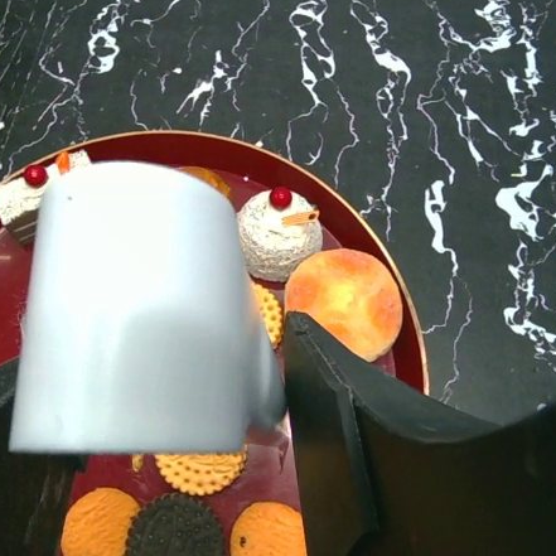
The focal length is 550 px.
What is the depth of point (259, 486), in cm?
28.9
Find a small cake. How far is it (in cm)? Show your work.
Pixel: (280, 241)
Edges: (269, 192), (291, 271)
Span in the image = sqrt((291 - 269)^2 + (271 - 192)^2) = 82 px
True span ≈ 4.8 cm
Distance = focal length * true span / span in the image = 550 * 4.8 / 82 = 32.2 cm
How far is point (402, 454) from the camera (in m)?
0.055
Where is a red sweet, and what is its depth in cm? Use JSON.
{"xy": [280, 197], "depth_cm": 31.3}
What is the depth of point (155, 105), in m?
0.398
